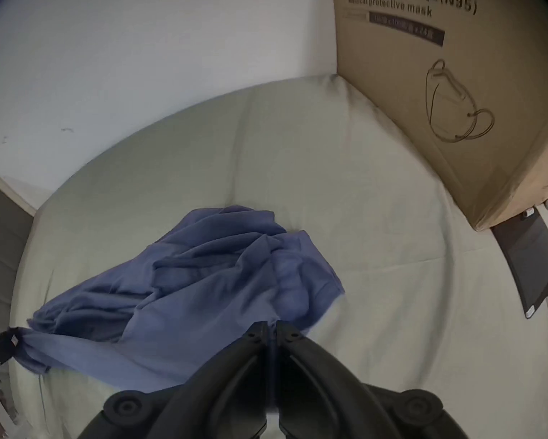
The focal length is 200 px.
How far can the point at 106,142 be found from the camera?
535 millimetres

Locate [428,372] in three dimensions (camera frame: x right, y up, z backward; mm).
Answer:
(166, -155, -131)

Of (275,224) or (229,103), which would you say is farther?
(229,103)

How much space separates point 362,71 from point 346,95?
8.3 cm

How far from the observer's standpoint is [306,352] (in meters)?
0.07

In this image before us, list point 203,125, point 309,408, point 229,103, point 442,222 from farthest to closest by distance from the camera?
point 229,103
point 203,125
point 442,222
point 309,408

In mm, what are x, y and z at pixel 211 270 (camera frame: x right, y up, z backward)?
(-73, -58, -226)

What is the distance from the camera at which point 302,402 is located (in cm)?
5.9

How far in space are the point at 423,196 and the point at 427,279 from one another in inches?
4.98

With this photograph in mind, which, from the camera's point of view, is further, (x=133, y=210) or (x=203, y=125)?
(x=203, y=125)

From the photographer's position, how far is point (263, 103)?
449 mm

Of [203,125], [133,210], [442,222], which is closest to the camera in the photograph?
[442,222]

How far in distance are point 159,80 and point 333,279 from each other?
0.67m

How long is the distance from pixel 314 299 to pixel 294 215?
11.0cm

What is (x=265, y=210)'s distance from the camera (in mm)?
260

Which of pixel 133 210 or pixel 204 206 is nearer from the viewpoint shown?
pixel 204 206

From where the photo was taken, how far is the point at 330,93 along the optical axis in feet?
1.46

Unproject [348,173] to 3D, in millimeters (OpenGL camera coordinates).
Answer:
(109, 69, -288)

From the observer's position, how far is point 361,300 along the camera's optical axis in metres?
0.19

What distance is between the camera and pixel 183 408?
3.7 centimetres

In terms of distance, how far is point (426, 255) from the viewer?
20.3cm

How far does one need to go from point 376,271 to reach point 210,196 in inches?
9.95

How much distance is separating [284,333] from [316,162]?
0.895ft
